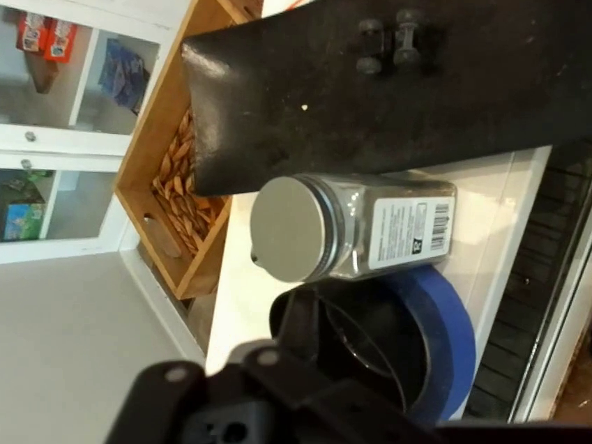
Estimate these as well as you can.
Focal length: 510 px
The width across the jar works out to 44 mm.
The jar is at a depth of 206 mm.
